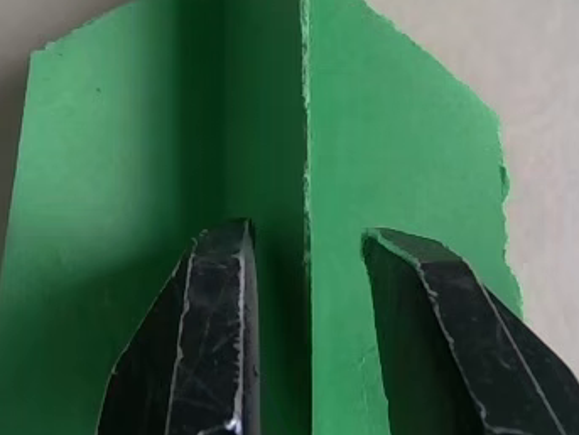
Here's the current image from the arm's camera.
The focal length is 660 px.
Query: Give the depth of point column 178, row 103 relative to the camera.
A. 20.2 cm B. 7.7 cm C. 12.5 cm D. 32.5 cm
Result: C
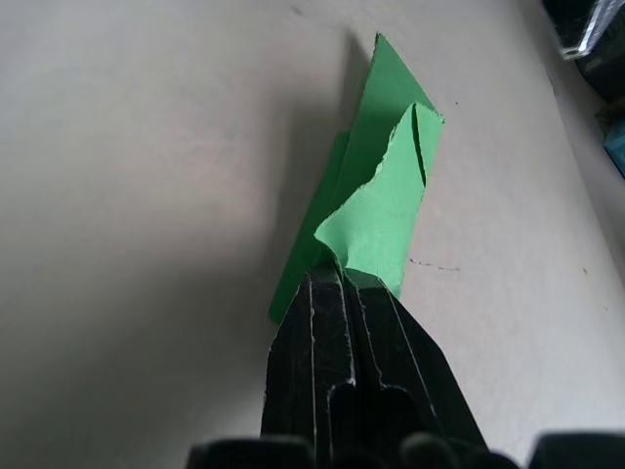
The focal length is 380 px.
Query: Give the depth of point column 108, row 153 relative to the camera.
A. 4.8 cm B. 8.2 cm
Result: B
